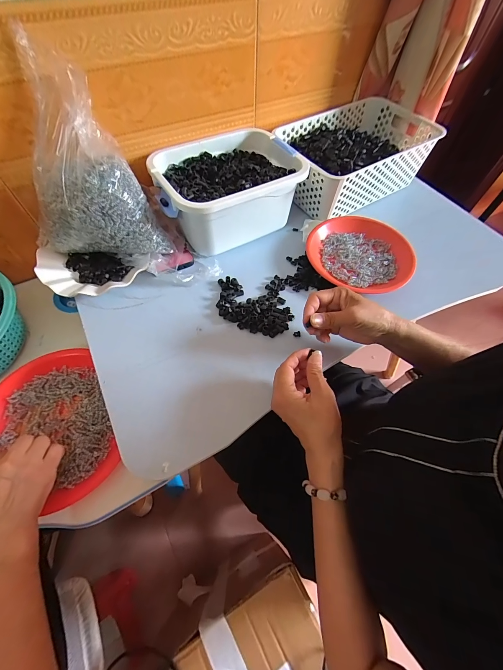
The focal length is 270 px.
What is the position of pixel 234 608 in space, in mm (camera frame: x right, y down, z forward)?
(-28, 455, 448)

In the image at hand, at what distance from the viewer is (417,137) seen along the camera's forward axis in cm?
56.5

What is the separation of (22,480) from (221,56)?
659 millimetres

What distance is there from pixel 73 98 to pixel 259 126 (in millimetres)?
330

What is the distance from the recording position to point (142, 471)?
32.0cm

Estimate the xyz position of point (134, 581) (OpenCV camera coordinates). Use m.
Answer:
(-0.331, 0.699, 0.766)

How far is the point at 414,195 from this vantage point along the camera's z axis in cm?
60.0

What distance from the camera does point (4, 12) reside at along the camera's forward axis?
0.308 metres

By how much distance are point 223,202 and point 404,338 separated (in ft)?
1.074

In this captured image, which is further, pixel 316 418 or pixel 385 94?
pixel 385 94

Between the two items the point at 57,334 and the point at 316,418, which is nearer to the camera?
the point at 316,418

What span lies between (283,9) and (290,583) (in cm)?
93.6

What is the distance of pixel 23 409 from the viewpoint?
415mm

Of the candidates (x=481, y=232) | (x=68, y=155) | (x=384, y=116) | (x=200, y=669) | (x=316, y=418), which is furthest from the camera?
(x=384, y=116)

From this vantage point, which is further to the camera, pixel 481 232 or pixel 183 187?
pixel 481 232

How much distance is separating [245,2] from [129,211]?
0.347m

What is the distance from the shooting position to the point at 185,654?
42.2 cm

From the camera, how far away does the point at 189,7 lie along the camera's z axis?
0.376 metres

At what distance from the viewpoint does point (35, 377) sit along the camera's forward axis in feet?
1.433

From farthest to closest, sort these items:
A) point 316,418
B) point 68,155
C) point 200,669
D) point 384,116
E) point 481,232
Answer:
point 384,116, point 481,232, point 200,669, point 68,155, point 316,418

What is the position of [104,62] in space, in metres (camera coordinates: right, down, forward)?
(-0.205, -0.380, 0.377)

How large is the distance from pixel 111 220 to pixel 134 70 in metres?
0.224

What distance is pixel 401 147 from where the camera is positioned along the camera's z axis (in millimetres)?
600
